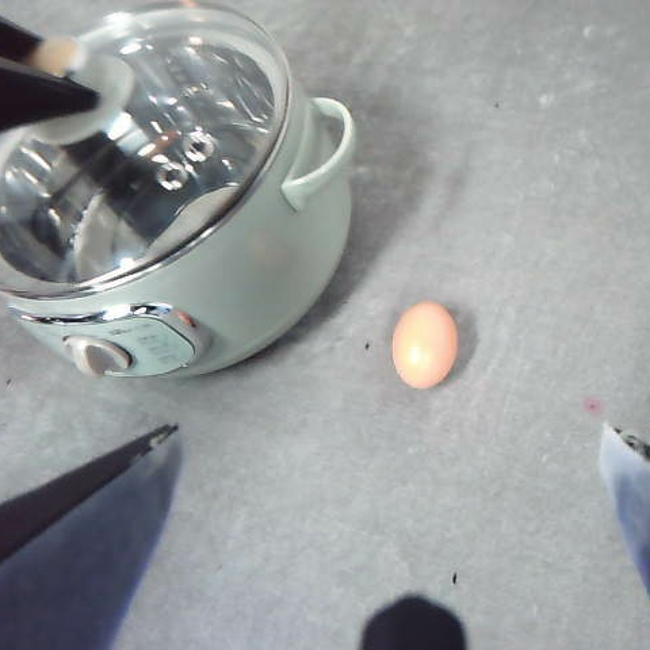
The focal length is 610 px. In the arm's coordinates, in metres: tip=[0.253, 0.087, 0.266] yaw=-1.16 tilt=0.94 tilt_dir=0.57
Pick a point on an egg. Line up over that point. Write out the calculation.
Egg: pixel (424, 344)
Where the gripper would land: (493, 598)
Error right in the picture ≈ -0.030 m
Error up in the picture ≈ 0.141 m
Picture right, in the arm's axes = (cos(yaw), sin(yaw)) = (cos(-1.16), sin(-1.16)) = (0.399, -0.917)
Picture up, in the arm's axes = (-sin(yaw), cos(yaw)) = (0.917, 0.399)
Move = error right * picture right + error up * picture up = -0.030 * (0.399, -0.917) + 0.141 * (0.917, 0.399) = (0.117, 0.084) m
New position = tip + move = (0.253, 0.087) + (0.117, 0.084) = (0.370, 0.171) m
Distance to move = sqrt(0.117^2 + 0.084^2) = 0.144 m
Already lined up (within 0.02 m)? 0.144 >= 0.02, so no
